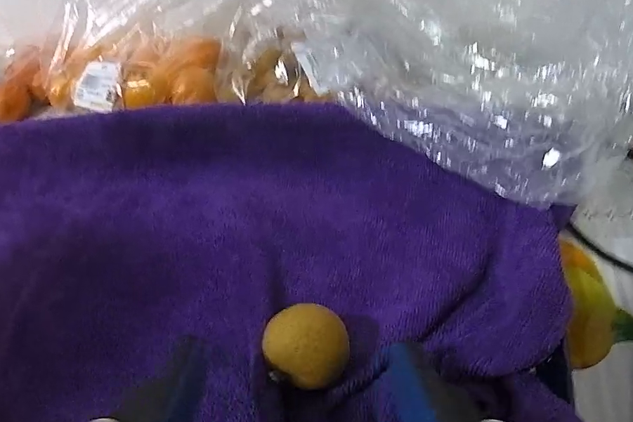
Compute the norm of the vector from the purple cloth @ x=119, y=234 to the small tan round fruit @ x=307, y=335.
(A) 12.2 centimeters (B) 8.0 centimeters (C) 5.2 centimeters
A
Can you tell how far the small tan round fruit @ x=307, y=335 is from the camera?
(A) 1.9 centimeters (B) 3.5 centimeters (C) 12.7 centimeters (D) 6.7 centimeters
C
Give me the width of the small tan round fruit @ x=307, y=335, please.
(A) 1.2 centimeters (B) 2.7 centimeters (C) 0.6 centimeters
B
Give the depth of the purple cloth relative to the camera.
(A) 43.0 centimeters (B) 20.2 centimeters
B
